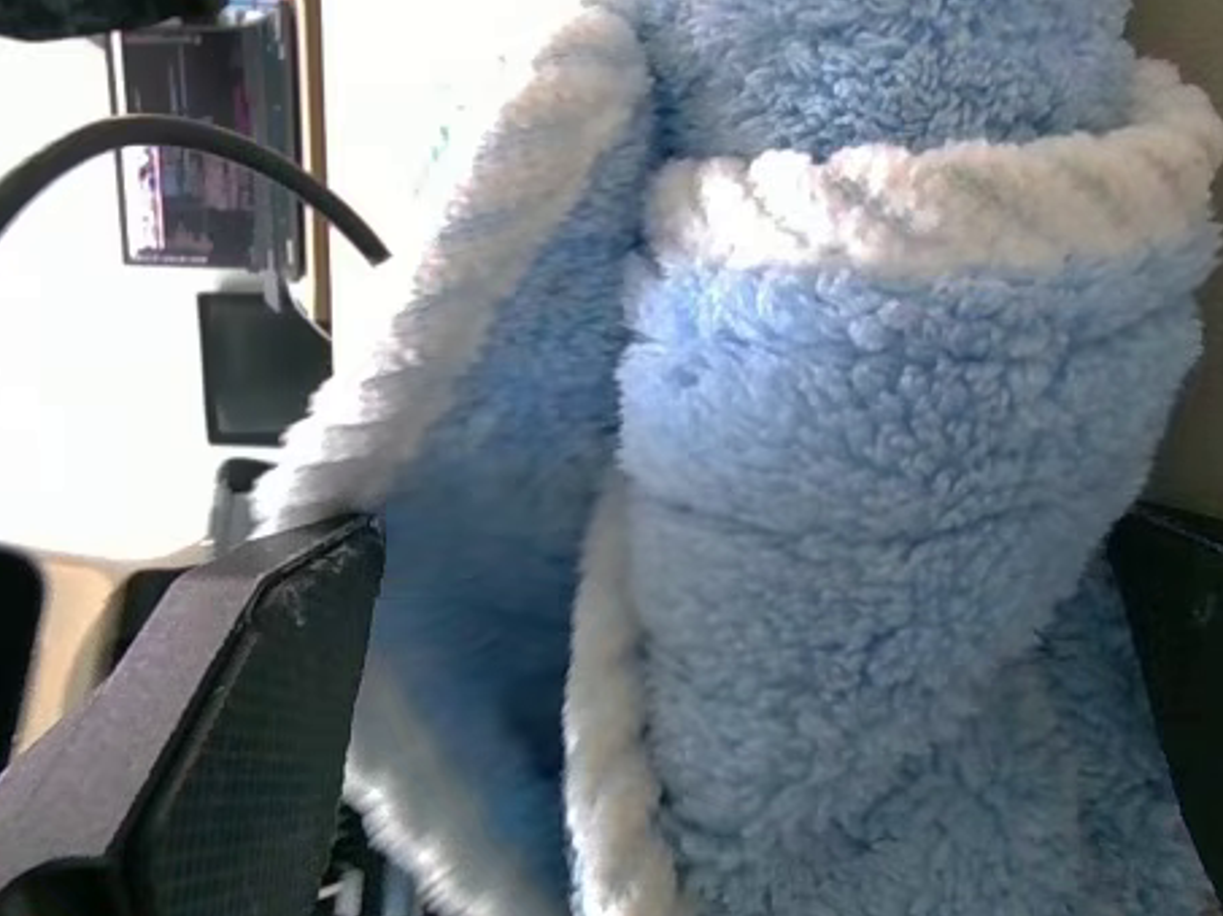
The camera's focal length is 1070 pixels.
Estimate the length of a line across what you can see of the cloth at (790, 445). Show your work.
Actual size ≈ 7.2 cm
Edge pixels: (294, 432), (1150, 456)
Size in the image = √((1150 − 294)² + (456 − 432)²) = 856 px
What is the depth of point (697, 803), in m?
0.081
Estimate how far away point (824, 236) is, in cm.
7.2
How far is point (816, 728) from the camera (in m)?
0.078
